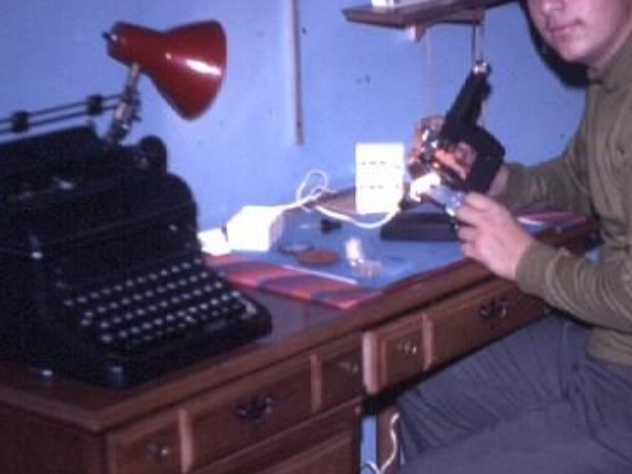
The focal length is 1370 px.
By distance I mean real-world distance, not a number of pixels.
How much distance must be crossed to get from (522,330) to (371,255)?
444mm

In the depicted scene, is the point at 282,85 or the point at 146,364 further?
the point at 282,85

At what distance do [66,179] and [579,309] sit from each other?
35.4 inches

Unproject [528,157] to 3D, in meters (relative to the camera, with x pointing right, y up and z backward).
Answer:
(0.57, 0.22, -3.68)

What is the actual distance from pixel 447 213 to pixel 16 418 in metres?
1.05

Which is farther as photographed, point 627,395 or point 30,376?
point 627,395

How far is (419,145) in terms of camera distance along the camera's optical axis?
2828mm

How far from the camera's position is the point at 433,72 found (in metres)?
3.33

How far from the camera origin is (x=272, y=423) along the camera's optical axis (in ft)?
7.01

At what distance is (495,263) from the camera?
247cm

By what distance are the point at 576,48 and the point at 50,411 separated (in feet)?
4.05

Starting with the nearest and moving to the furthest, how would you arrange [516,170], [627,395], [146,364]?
[146,364] → [627,395] → [516,170]

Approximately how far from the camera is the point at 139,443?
1921 millimetres

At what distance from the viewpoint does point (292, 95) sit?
2.94 meters

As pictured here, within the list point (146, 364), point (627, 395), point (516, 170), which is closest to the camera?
point (146, 364)

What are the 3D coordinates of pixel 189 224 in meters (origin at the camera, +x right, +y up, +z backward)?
(-0.21, 0.02, -2.26)

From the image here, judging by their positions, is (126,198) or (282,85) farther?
(282,85)

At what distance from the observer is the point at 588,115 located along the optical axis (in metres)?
2.74

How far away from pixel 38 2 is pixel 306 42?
71 centimetres

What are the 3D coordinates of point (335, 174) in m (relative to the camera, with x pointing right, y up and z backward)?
(0.04, 0.14, -3.10)

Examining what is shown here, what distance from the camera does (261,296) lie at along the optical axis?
2.36m

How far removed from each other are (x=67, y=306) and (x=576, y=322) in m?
1.21

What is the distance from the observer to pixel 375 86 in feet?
10.4
